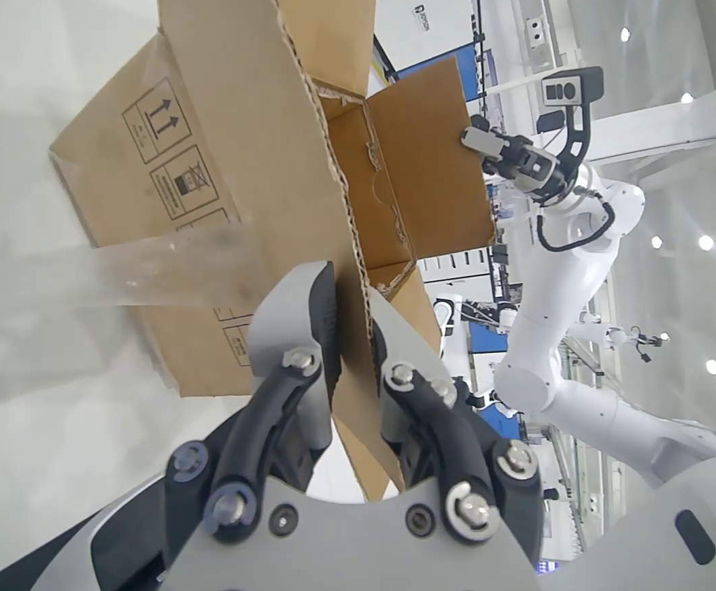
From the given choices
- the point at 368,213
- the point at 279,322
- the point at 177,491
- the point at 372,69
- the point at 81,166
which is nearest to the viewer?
the point at 177,491

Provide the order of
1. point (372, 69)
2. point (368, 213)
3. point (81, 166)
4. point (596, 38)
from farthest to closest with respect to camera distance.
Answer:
1. point (596, 38)
2. point (372, 69)
3. point (368, 213)
4. point (81, 166)

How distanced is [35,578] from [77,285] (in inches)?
21.51

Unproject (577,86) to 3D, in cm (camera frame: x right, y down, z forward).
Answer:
(24.4, -23.4, 34.5)

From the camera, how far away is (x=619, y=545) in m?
0.35

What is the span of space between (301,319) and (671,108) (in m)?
7.14

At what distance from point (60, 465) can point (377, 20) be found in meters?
3.78

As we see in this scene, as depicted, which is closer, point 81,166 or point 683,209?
point 81,166

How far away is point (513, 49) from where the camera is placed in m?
5.00

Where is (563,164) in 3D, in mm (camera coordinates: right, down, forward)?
(262, -167, 407)

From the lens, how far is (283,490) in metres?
0.06

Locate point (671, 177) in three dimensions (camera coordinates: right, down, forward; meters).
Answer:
(5.734, -2.164, 5.577)

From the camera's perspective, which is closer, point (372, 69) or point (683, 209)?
point (372, 69)

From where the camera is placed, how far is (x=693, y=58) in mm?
4202

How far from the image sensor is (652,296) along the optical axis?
5.96 meters

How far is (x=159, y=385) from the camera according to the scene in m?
0.31

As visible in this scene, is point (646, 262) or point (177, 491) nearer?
point (177, 491)

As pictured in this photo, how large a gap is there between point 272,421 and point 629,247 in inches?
317.13

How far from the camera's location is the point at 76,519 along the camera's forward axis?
0.23m

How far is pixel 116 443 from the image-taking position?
270 mm

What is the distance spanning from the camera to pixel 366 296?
0.11 m

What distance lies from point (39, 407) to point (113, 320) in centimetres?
8.2

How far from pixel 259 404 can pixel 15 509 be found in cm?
27.6
